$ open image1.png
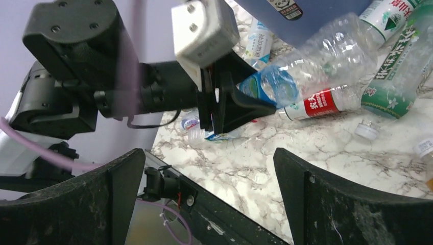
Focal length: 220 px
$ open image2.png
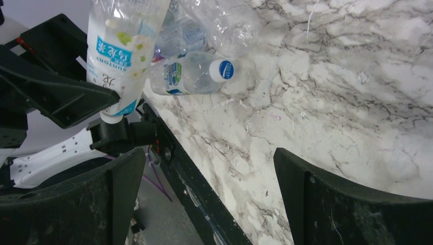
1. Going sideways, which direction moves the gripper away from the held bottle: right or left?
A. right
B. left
A
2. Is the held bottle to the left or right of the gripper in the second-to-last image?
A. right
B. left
A
